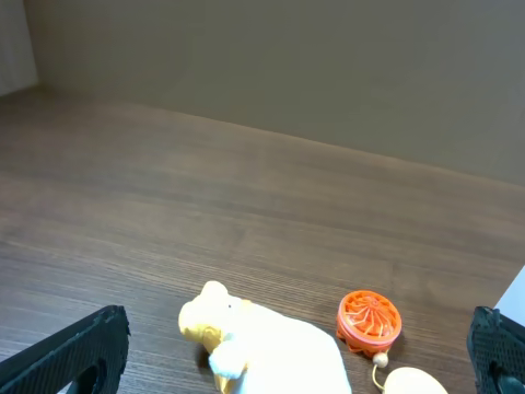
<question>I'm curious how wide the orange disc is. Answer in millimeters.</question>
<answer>roughly 52 mm</answer>
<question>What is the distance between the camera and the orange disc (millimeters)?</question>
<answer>Maybe 284 mm.</answer>
